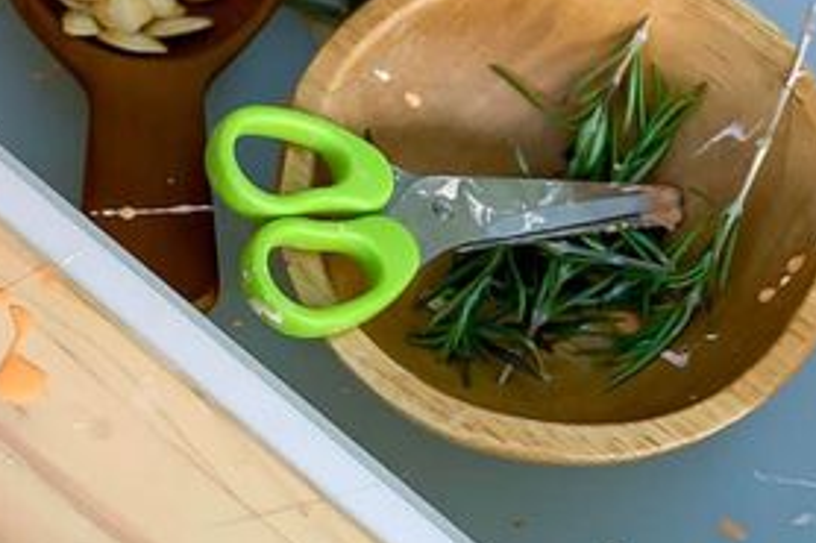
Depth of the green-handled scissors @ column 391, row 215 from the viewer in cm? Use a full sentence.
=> In this image, the depth of the green-handled scissors @ column 391, row 215 is roughly 98.9 cm.
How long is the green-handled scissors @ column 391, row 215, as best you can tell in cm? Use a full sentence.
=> The true length of the green-handled scissors @ column 391, row 215, not its pixel size, is 11.8 cm.
